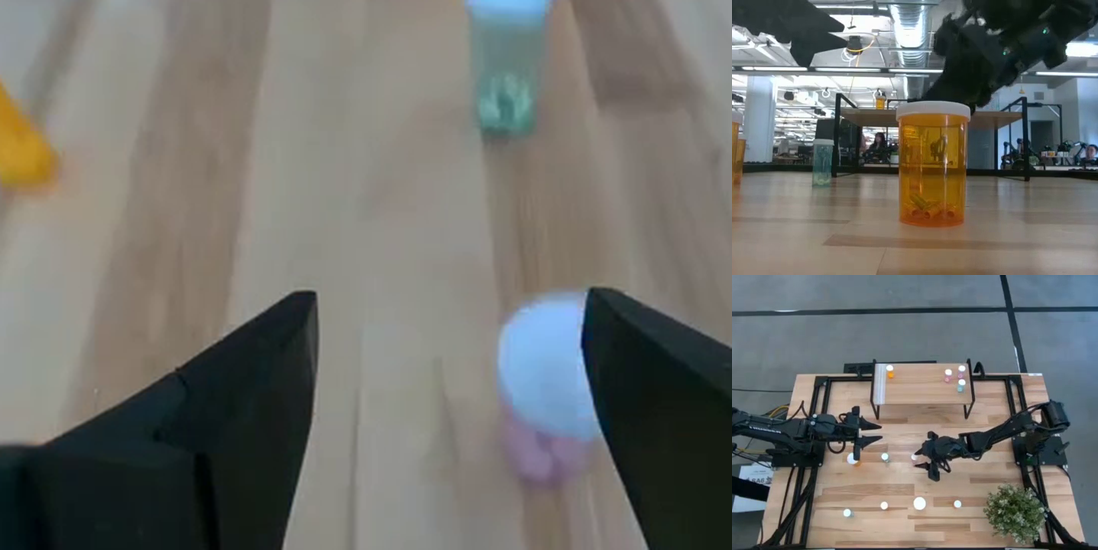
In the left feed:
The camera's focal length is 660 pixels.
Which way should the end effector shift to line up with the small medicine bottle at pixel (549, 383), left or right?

Right.

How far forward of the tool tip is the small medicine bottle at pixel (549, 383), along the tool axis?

Approx. 0.4 inches.

